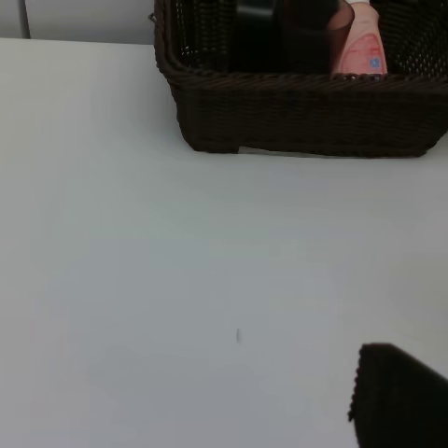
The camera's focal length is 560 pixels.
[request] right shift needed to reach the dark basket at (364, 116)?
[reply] Yes
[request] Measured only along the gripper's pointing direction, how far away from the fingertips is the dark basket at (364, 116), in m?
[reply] 0.382
